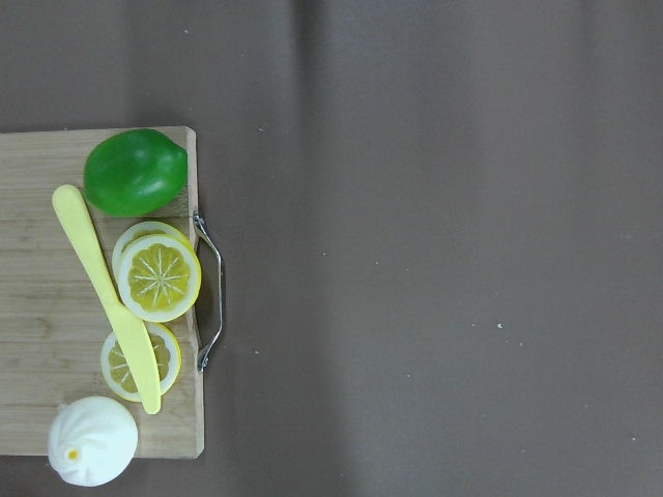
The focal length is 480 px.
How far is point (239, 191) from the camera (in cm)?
35.3
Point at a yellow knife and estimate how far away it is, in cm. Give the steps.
Position in the image: (69, 206)
Endpoints: (62, 185), (160, 401)
Span in pixels = sqrt((160 - 62)^2 + (401 - 185)^2) = 237 px
True span ≈ 16.8 cm
Depth = focal length * true span / span in pixels = 480 * 16.8 / 237 = 34.0 cm
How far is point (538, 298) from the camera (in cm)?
34.0
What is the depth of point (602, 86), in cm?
33.4
